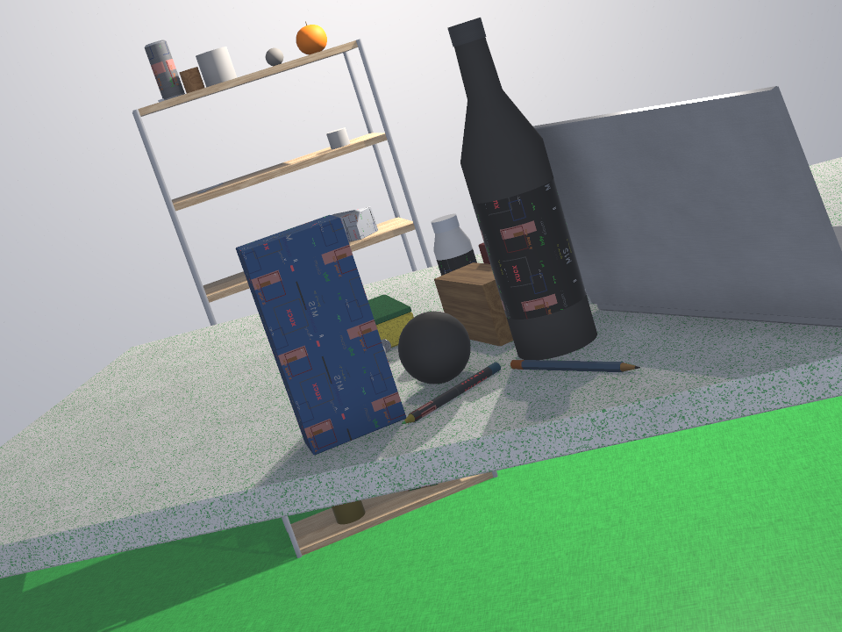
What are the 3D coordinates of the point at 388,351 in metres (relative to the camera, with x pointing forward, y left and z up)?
(1.162, 0.035, -0.038)

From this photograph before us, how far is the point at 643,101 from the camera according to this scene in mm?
4656

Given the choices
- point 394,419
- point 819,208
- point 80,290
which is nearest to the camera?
point 819,208

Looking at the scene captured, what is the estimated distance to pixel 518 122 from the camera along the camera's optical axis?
93.5 centimetres

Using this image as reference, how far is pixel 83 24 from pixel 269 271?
3.508 m

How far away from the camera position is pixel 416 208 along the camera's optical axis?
447.0 centimetres

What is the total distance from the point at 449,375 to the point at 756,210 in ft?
1.005

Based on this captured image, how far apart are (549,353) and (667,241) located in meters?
0.143

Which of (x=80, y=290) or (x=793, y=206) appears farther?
(x=80, y=290)

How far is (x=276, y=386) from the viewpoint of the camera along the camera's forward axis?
3.820 ft

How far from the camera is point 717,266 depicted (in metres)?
0.893

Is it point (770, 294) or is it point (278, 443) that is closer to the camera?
point (770, 294)

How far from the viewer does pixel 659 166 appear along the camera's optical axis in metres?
0.877

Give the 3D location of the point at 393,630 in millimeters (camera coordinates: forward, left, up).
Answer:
(2187, 56, -635)

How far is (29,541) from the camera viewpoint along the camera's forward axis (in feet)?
3.061

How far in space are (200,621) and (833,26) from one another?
3.869 meters

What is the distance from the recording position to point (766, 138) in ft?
2.535
